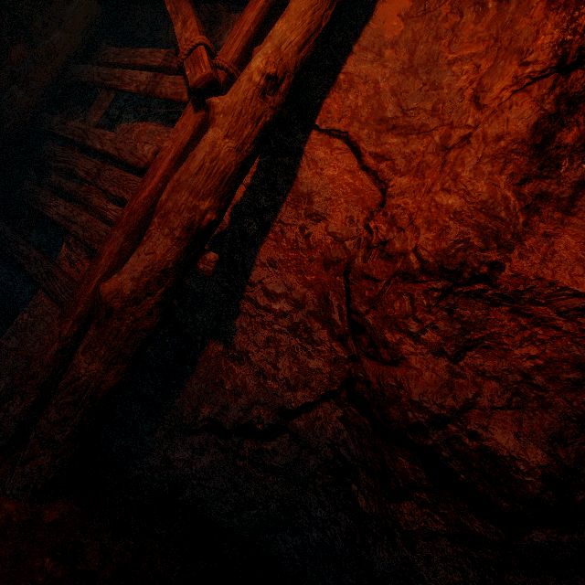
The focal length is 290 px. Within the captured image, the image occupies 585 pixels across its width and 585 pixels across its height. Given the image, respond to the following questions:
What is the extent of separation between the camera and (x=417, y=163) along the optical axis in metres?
1.97

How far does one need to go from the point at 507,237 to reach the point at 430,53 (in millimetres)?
1569

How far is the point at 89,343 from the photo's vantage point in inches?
68.9

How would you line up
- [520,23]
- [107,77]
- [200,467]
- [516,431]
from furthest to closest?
[107,77]
[200,467]
[520,23]
[516,431]

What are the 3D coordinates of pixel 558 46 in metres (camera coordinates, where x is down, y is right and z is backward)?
(-1.22, 1.32, -1.45)

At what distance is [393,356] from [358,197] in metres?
1.17

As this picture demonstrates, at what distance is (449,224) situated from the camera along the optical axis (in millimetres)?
1609

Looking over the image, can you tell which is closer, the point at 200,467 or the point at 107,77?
the point at 200,467

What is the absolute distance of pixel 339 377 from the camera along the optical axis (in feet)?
7.06

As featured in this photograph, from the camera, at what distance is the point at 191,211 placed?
1814 millimetres

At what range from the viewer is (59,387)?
1.73m

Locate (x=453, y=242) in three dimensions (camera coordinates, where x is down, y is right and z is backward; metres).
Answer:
(-0.27, 0.88, -1.60)

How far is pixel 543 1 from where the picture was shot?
1.60 metres

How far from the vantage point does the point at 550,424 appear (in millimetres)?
1426

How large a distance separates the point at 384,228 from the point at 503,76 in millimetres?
1036

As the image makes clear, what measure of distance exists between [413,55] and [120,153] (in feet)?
8.51

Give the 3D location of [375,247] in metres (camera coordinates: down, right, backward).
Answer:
(-0.31, 0.57, -2.03)

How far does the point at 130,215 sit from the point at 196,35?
53.3 inches

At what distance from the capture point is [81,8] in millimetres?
3508

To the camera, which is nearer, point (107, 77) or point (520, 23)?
point (520, 23)

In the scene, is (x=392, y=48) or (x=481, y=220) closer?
(x=481, y=220)

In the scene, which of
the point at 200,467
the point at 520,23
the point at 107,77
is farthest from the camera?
the point at 107,77

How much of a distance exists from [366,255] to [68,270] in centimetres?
265
